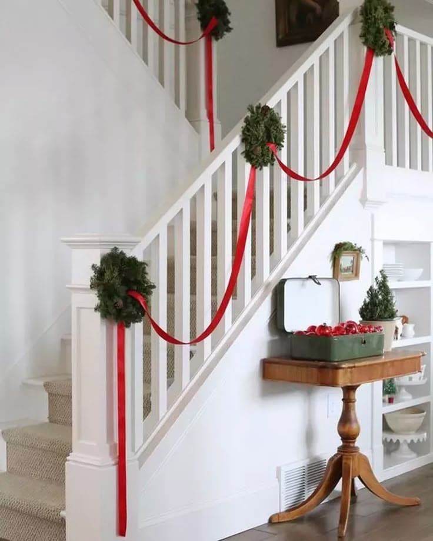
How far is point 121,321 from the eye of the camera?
11.3 feet

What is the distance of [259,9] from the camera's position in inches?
278

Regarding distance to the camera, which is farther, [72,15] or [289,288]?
[72,15]

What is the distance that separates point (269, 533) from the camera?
13.1ft

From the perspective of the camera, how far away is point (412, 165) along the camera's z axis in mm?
5816

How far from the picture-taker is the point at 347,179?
4816 mm

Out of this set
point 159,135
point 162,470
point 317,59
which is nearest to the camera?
point 162,470

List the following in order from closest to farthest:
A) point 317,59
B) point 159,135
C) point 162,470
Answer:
point 162,470, point 317,59, point 159,135

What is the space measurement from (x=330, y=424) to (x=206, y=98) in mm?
2352

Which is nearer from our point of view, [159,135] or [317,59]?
[317,59]

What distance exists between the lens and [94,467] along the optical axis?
134 inches

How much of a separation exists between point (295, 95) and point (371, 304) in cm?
115

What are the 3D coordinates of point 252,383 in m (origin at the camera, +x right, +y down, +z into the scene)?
(0.16, 0.52, 4.11)

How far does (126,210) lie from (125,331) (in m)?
1.87

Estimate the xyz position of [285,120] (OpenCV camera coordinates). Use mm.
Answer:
(343, -749, 4504)

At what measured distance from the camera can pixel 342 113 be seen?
4824mm

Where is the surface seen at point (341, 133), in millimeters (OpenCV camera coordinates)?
(672, -734, 4832)

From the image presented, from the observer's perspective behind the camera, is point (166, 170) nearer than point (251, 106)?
No

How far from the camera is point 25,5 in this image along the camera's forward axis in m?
4.74

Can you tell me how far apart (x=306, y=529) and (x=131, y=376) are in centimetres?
116

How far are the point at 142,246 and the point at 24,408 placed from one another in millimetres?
1422

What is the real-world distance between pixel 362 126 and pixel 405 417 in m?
1.73

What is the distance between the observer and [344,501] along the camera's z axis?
4020 millimetres
